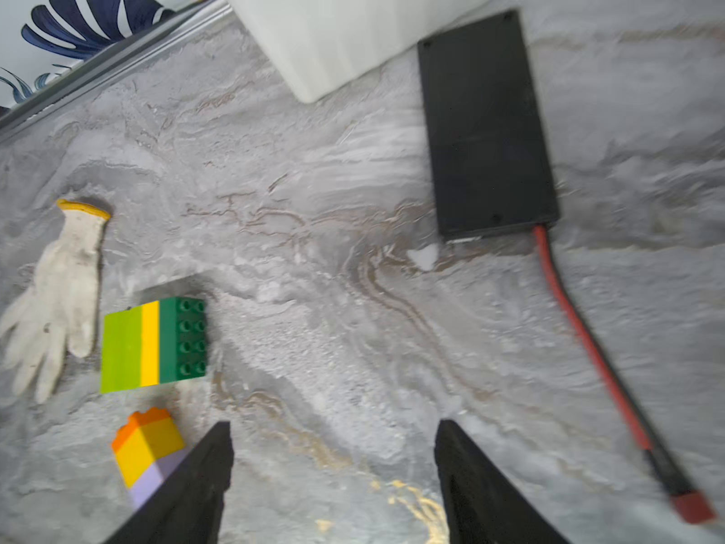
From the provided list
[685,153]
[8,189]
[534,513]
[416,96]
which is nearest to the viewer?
[534,513]

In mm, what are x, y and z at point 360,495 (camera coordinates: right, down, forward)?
(-2, 140, 208)

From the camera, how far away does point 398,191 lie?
0.240 metres

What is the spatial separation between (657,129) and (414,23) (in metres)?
0.176

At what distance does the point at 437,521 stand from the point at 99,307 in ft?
1.193

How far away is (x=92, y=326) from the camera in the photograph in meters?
0.299

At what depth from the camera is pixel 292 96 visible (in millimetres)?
285

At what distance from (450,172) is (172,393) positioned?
289 mm

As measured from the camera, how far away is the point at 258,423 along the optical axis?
23.6cm

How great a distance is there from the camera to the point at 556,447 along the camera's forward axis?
0.188 metres

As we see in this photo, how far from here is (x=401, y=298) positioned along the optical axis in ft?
0.739

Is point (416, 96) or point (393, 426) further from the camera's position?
point (416, 96)

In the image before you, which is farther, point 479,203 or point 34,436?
point 34,436

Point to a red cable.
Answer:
[587, 348]

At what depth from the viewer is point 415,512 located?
19.8 cm

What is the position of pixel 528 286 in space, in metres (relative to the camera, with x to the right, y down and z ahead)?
(0.106, 0.009, 0.206)

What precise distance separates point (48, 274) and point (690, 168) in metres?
0.570

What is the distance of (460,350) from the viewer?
209 millimetres
